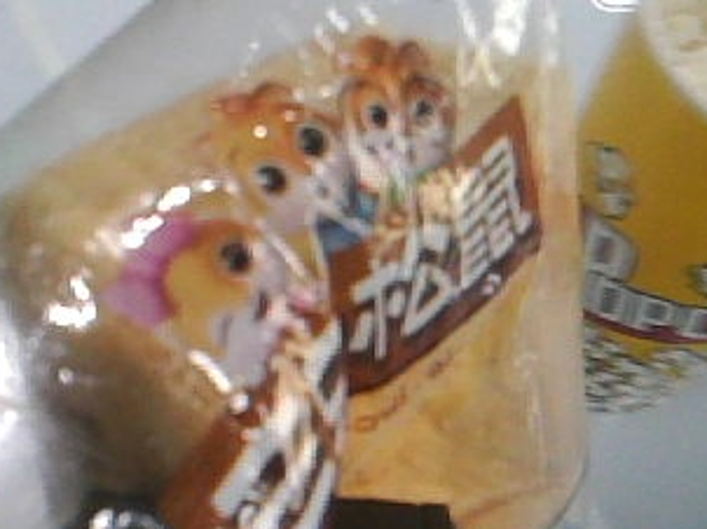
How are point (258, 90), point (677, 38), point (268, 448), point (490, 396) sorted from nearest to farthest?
point (268, 448) → point (258, 90) → point (490, 396) → point (677, 38)

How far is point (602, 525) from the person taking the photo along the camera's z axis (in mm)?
443

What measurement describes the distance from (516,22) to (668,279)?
24.2 centimetres

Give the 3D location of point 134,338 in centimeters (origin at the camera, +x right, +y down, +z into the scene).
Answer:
(-1.8, 0.6, 9.5)

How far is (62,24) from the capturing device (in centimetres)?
52.9

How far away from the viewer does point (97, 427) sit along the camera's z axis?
0.10 meters

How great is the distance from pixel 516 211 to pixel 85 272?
5.8cm

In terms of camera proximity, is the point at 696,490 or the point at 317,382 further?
the point at 696,490

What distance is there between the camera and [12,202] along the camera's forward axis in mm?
104

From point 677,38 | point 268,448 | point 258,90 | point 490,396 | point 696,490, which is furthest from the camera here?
point 696,490

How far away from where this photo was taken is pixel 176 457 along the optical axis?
0.09 meters

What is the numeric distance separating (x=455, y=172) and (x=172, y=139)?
34 millimetres

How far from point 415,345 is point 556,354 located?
3.3cm

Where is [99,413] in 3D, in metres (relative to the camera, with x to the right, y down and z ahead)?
(-0.022, 0.013, 0.096)

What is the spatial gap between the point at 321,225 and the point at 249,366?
2.0cm

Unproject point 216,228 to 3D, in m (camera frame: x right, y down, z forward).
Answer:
(-0.012, -0.003, 0.103)

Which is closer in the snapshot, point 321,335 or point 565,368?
point 321,335

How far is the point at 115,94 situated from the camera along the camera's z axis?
0.408ft

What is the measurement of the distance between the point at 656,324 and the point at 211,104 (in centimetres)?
30.5

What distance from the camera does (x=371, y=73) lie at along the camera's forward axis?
12.5 cm

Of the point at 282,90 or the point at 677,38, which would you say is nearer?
the point at 282,90

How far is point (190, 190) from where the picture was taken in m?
0.10

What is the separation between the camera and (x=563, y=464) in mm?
155
